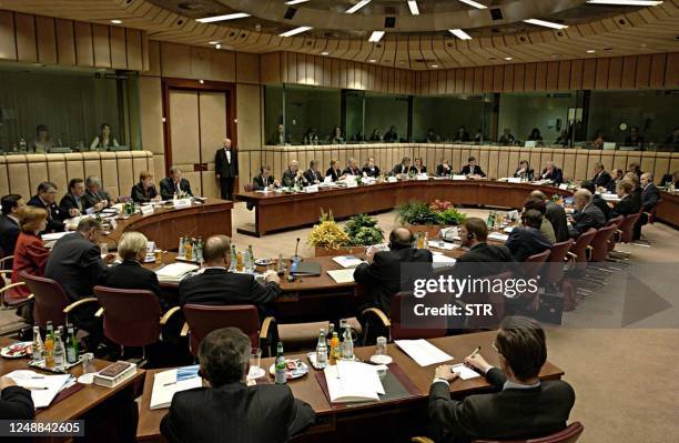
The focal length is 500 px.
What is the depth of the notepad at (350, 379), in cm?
254.4
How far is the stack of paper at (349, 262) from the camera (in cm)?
481.2
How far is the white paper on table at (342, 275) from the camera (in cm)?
437.5
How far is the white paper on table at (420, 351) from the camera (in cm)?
293.4
